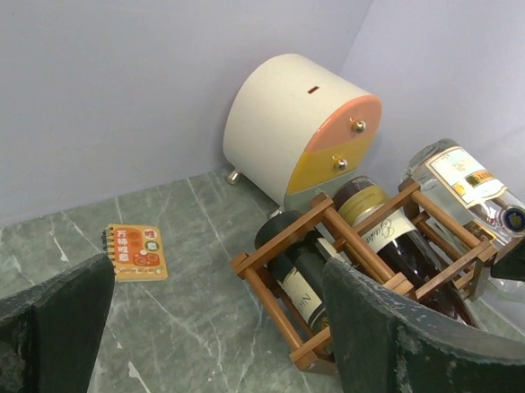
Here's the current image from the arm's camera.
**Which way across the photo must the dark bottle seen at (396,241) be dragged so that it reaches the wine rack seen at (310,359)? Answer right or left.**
left

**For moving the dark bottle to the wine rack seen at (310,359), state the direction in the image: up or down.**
down

